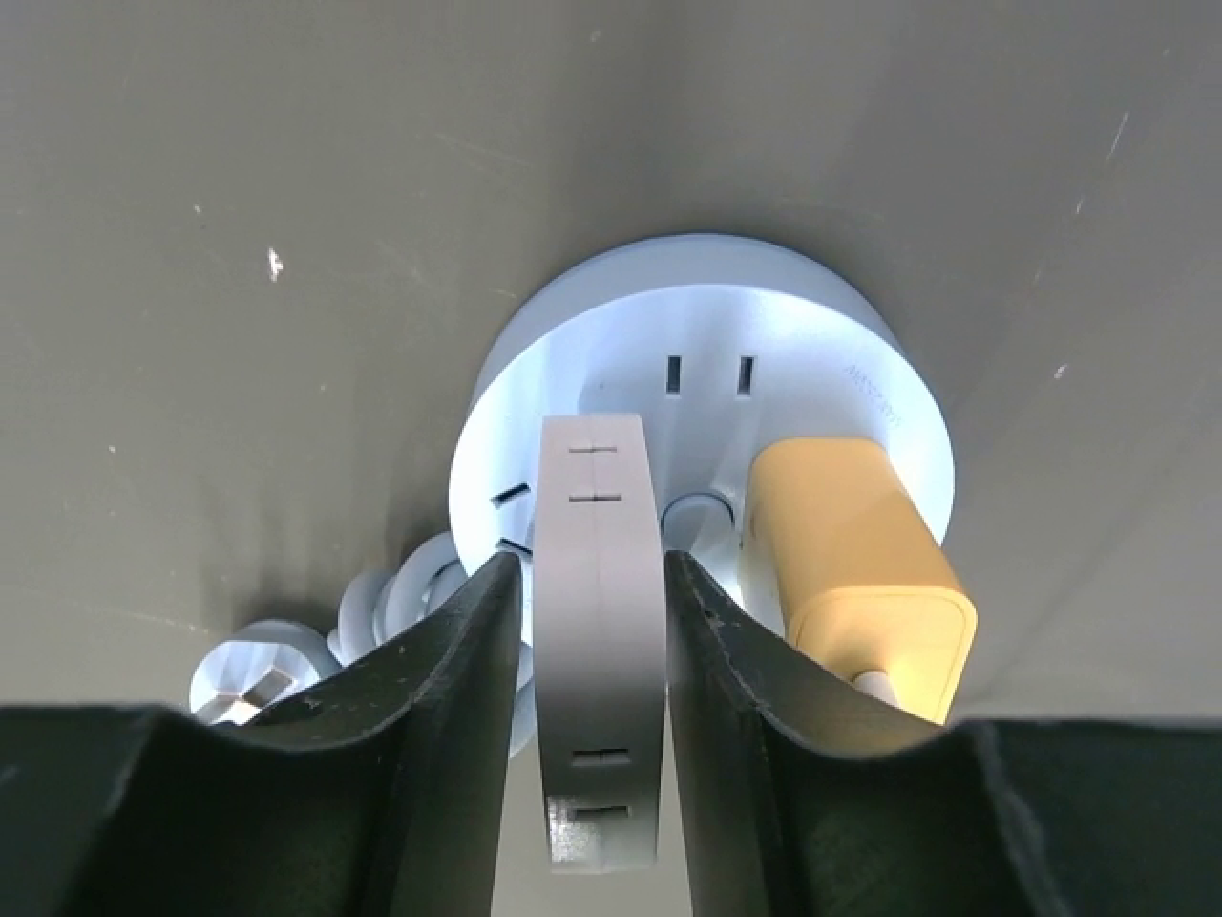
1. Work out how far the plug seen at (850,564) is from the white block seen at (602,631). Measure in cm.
~4.0 cm
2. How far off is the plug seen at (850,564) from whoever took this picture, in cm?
Close to 11.0 cm.
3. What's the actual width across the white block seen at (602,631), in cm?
Approximately 1.7 cm.
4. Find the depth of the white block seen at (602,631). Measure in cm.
It's 9.4 cm away.
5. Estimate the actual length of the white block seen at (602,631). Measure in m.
About 0.071 m, I think.
